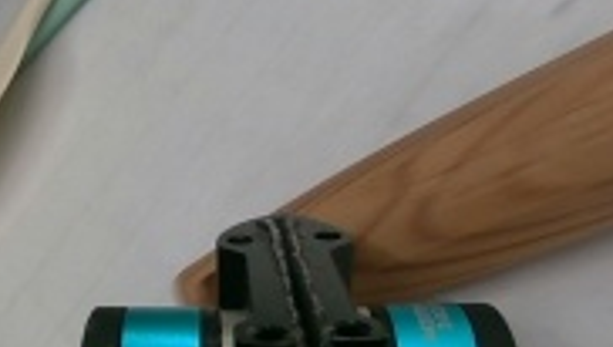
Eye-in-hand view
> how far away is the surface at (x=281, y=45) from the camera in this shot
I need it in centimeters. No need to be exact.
Approximately 17 centimeters.
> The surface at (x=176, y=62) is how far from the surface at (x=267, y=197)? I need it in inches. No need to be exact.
Roughly 2 inches.
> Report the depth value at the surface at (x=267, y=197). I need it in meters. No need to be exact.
0.14 meters, roughly.
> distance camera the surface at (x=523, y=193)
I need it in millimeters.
It's about 89 millimeters away.
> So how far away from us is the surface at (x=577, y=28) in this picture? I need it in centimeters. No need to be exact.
Close to 13 centimeters.
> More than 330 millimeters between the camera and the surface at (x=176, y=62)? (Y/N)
N
